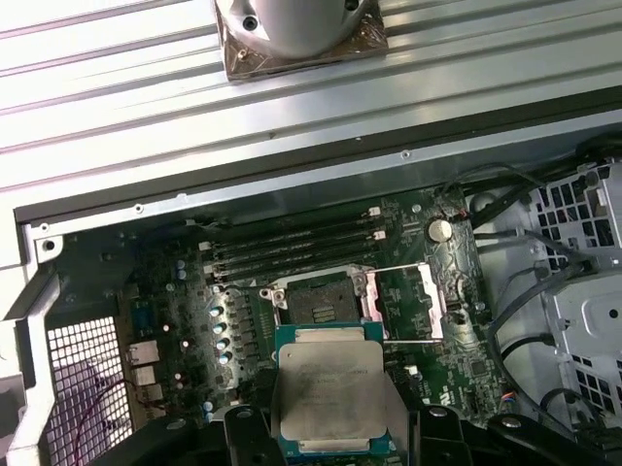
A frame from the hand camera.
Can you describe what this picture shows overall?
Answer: An opened metal computer case lies on a ribbed metal surface, with a green circuit board, memory slots and black cables visible inside. A black gripper at the bottom edge holds a flat square chip with a silver top. Part of a rounded grey object on a brownish base shows at the top.
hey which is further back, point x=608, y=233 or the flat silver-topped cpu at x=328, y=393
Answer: point x=608, y=233
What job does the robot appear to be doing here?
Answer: Installing or removing a computer processor.
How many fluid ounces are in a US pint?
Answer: There are 16 US fluid ounces in a US pint.
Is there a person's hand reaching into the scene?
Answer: No, no hand is visible.
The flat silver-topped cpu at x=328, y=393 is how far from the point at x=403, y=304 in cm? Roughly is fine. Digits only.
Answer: 19
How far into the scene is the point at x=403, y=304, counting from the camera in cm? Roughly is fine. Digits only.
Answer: 34
